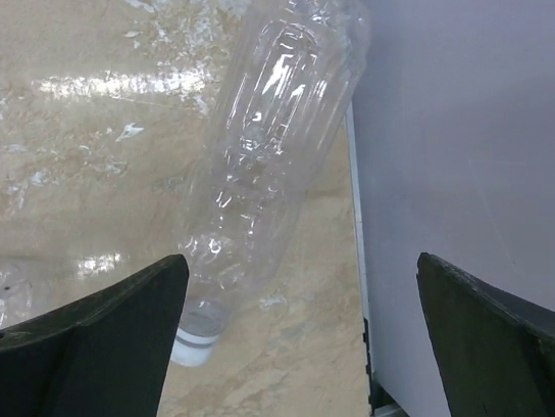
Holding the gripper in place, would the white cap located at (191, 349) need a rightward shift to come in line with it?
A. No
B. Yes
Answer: B. Yes
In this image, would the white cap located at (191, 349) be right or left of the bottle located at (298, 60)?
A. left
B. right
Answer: A. left
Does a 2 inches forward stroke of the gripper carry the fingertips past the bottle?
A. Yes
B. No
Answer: B. No
